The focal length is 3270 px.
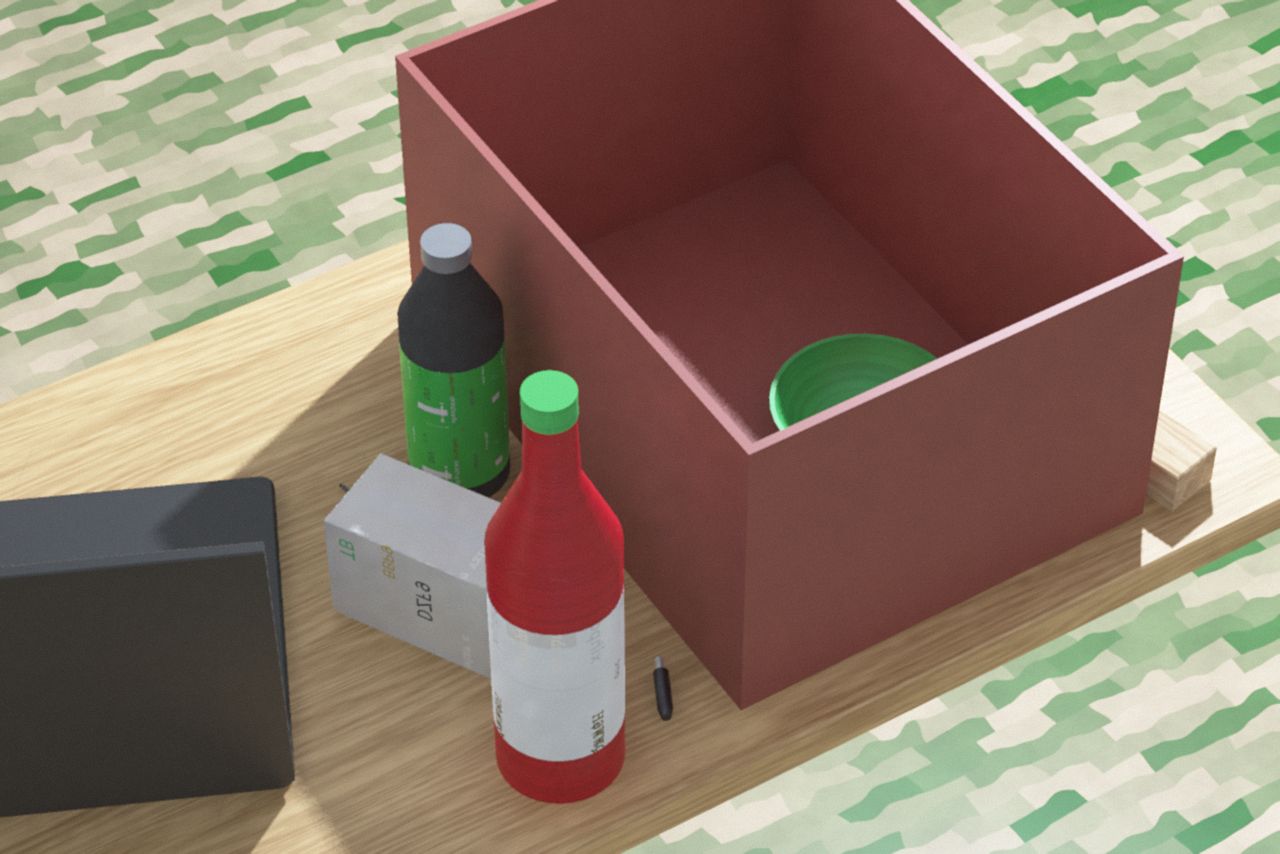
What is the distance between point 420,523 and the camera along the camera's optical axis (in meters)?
1.93

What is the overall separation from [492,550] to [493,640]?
0.07 m

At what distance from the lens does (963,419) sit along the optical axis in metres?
1.87

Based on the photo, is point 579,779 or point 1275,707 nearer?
point 579,779

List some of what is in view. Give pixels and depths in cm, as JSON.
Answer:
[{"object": "plug", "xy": [663, 689], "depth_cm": 193.5}]

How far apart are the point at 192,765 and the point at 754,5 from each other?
645mm

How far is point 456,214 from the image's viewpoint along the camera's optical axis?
202.9 cm

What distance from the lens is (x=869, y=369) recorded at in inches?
83.18

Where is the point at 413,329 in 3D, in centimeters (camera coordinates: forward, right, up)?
(195.7, -13.6, 5.8)

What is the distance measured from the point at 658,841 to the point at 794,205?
754 mm

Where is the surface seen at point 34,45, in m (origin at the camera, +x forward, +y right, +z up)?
(3.538, -0.656, 0.413)

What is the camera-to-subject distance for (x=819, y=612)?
1.92 m

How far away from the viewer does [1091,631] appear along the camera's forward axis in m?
2.96

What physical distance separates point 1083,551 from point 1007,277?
18.2 centimetres

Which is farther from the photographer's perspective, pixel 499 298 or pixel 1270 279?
pixel 1270 279

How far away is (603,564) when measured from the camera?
1761mm

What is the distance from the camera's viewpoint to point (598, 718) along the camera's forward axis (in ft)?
6.05

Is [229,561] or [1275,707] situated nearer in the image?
[229,561]
